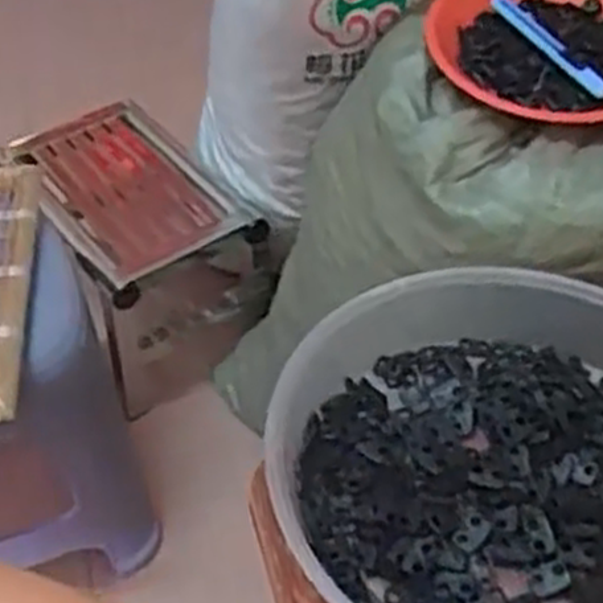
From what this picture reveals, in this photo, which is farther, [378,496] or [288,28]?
[288,28]

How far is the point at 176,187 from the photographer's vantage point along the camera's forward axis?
4.161 ft

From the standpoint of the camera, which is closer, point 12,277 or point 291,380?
point 291,380

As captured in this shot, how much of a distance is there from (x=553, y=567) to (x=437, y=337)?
0.139 m

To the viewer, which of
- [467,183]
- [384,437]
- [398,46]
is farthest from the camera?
[398,46]

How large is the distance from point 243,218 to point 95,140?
0.252 metres

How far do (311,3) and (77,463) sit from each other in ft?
1.493

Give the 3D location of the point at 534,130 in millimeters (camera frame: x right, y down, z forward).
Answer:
(172, -126, 759)

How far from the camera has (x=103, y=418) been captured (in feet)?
2.974

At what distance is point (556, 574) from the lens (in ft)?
1.522

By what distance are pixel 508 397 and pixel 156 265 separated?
0.614m

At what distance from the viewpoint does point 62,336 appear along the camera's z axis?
0.918 m

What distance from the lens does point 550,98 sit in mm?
771

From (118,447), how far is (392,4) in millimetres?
463

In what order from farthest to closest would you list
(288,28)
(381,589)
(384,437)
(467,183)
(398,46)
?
(288,28), (398,46), (467,183), (384,437), (381,589)

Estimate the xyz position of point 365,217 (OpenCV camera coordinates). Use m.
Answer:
(0.052, -0.069, 0.844)

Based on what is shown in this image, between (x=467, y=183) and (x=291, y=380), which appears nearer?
(x=291, y=380)

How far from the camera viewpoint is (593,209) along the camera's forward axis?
72.3 cm

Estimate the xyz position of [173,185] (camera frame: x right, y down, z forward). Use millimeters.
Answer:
(-158, -144, 1271)

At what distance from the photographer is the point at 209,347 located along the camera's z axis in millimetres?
1213

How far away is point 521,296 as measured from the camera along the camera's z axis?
1.800 feet

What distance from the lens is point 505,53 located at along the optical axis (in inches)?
32.35

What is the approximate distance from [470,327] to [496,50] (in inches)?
13.52
